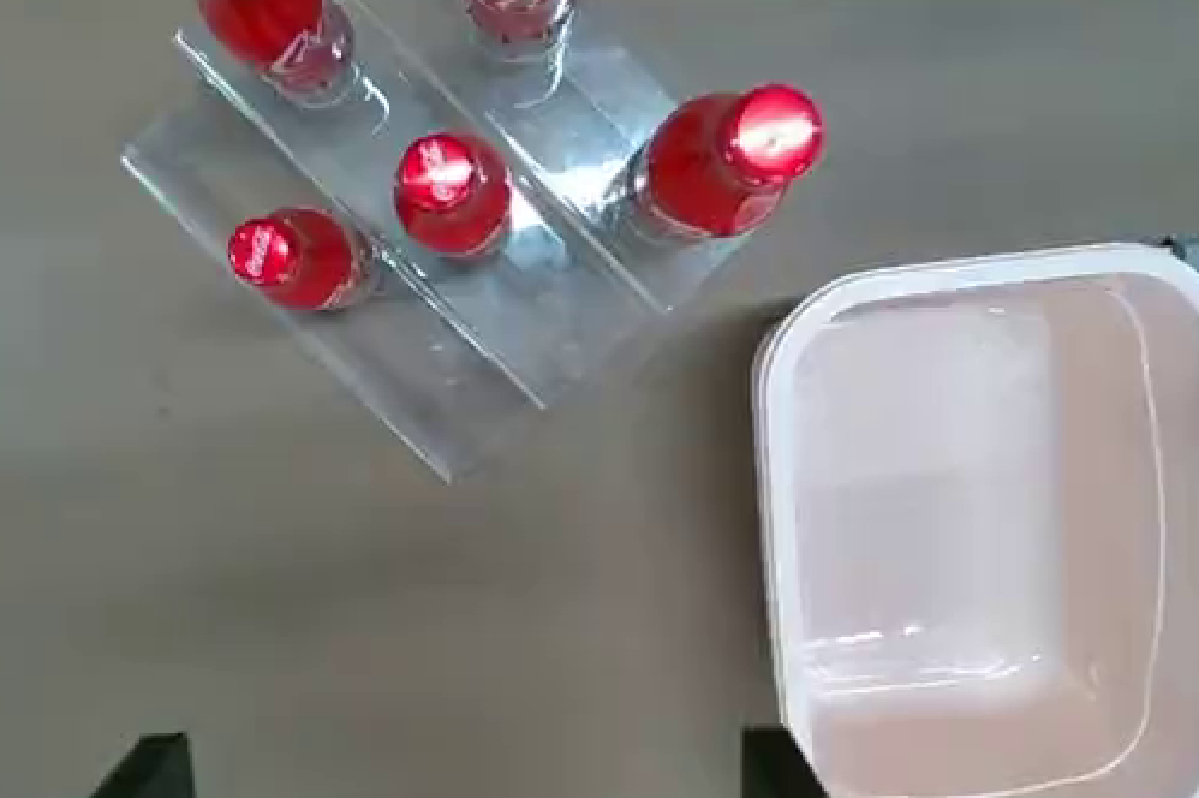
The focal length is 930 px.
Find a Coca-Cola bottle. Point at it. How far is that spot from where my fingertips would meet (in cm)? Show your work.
Where the fingertips would meet: at (475, 736), depth ≈ 15.6 cm
Coca-Cola bottle: at (308, 260), depth ≈ 41.1 cm
Ahead = object depth − fingertip depth = 41.1 − 15.6 = 25.5 cm
Right of the fingertips ≈ -8.8 cm
Down from the fingertips ≈ -12.1 cm
Total distance = √(ahead² + right² + down²) = √(25.5² + (-8.8)² + (-12.1)²) = 29.6 cm
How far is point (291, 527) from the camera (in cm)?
62.8
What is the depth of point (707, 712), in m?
0.65
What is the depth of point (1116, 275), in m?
0.46
